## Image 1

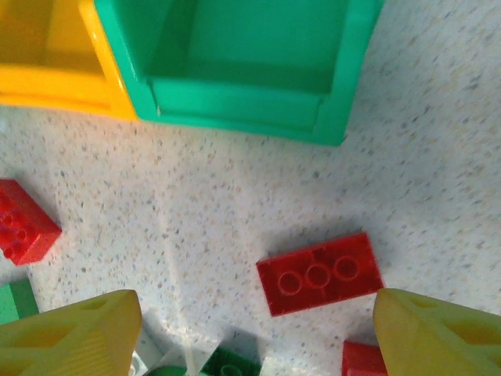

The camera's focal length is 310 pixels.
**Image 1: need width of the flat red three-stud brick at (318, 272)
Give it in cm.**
About 3.3 cm, judging by the image.

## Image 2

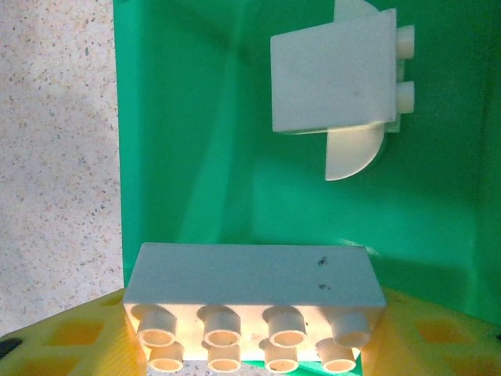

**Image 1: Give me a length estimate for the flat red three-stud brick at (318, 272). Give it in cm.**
6.3 cm or so.

